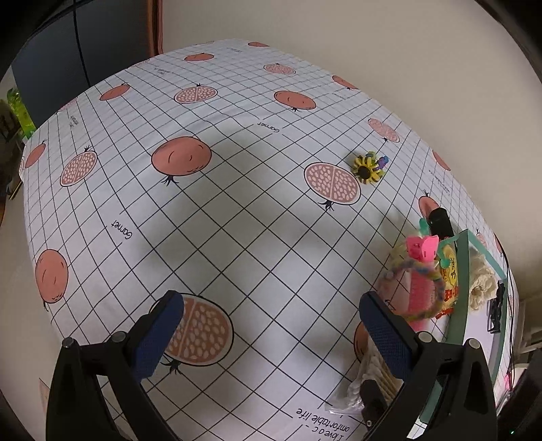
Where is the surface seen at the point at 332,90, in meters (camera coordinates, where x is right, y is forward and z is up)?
(0.129, 0.343, 0.296)

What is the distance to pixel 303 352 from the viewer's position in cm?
15.1

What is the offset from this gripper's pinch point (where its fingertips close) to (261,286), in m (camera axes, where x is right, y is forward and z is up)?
(-0.007, 0.038, -0.009)

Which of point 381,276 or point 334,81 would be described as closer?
point 381,276

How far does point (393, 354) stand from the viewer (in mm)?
65

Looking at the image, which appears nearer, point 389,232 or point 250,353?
point 250,353

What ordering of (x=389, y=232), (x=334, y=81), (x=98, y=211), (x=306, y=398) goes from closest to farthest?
1. (x=306, y=398)
2. (x=98, y=211)
3. (x=389, y=232)
4. (x=334, y=81)

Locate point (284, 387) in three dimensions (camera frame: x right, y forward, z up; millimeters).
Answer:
(12, 136, -125)

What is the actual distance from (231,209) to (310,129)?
0.171m

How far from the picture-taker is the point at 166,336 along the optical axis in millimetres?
79

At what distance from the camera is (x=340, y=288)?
180mm

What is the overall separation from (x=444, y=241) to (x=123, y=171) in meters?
0.386

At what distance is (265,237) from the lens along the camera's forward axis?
187mm

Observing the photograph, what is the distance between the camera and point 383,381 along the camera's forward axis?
0.122 metres

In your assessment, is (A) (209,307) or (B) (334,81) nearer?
(A) (209,307)

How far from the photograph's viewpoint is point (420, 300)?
0.492 ft

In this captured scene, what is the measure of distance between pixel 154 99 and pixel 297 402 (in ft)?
1.415

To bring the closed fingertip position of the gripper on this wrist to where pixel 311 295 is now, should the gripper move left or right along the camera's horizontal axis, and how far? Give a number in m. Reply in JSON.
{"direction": "right", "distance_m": 0.036}

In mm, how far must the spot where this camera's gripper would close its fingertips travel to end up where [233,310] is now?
48

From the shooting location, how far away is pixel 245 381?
134mm

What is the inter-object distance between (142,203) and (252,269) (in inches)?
5.01

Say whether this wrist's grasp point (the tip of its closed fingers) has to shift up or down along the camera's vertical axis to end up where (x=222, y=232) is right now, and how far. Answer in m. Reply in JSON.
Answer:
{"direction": "up", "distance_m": 0.036}

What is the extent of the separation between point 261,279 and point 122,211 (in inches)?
6.05

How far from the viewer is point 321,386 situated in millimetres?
140

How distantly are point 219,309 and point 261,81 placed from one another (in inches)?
14.58

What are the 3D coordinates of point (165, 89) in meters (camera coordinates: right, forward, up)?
(-0.182, 0.265, 0.252)

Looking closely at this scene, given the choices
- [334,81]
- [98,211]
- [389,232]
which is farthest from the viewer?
[334,81]
